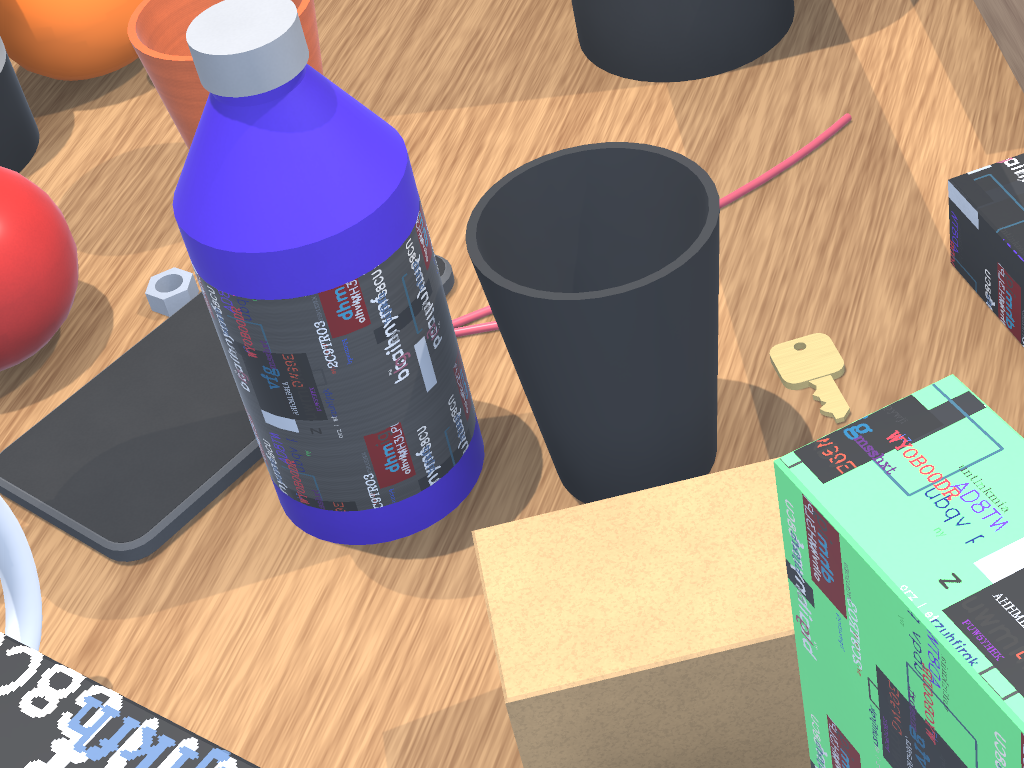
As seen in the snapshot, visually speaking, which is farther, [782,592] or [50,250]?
[50,250]

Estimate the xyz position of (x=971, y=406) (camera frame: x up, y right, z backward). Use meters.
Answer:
(-0.004, 0.080, -0.333)

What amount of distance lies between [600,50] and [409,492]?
0.251 meters

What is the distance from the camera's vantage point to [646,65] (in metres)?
0.740

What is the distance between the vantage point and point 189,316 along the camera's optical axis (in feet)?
2.202

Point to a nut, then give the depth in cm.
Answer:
(171, 291), 68.4 cm

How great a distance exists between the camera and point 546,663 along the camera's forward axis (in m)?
0.454

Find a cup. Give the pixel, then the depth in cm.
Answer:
[619,345], 51.8 cm

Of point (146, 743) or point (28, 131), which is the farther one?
point (28, 131)

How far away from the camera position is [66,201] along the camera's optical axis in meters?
0.756

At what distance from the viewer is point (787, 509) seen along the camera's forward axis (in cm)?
33.7

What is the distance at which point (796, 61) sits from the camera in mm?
737

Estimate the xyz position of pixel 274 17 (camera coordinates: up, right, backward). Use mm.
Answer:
(96, -62, -499)

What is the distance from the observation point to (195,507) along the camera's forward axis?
1.977ft

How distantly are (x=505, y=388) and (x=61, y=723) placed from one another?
37.7cm

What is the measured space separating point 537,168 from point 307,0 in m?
0.169

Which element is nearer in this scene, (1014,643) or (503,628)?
(1014,643)

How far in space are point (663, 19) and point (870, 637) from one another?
1.435 ft

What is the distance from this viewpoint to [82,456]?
0.625 meters
